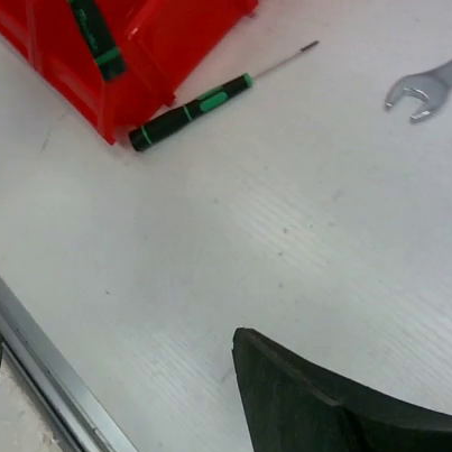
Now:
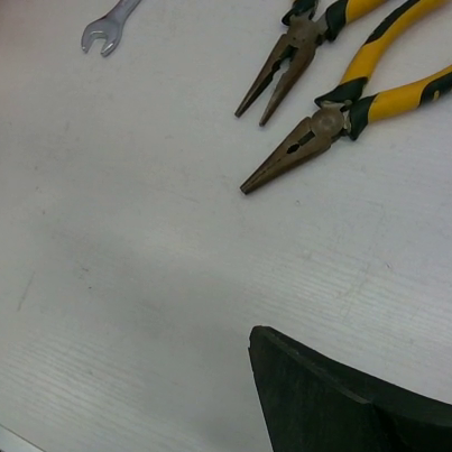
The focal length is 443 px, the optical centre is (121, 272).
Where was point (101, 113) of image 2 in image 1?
[387, 194]
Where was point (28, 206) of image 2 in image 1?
[263, 272]
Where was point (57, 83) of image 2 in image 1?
[338, 138]
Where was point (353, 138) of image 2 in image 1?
out of view
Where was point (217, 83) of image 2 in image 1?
out of view
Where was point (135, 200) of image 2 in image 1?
[403, 316]
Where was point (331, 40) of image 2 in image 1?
out of view
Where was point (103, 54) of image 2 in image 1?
[413, 120]
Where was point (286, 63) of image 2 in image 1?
out of view
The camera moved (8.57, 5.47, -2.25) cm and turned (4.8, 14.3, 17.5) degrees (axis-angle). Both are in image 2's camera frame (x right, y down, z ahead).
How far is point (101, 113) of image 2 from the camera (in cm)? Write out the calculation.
Match in image 1: (387, 194)
Lens distortion: small
Corrected for the turn = (387, 194) rotated by (-4.8, -14.3, -17.5) degrees = (227, 185)
Shift in x = 227 - 101 = 126 px
Pixels from centre = 227 - 121 = 106 px
Depth = (focal length · move right - pixels from centre · move ahead) / shift = (443 · 8.57 - 106 · (-2.25)) / 126 = (3796.51 - (-238.5)) / 126 = 4035.01 / 126 = 32.0 cm
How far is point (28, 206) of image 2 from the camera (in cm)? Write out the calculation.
Match in image 1: (263, 272)
Lens distortion: small
Corrected for the turn = (263, 272) rotated by (-4.8, -14.3, -17.5) degrees = (149, 283)
Shift in x = 149 - 28 = 121 px
Pixels from centre = 149 - 121 = 28 px
Depth = (focal length · move right - pixels from centre · move ahead) / shift = (443 · 8.57 - 28 · (-2.25)) / 121 = (3796.51 - (-63)) / 121 = 3859.51 / 121 = 31.9 cm
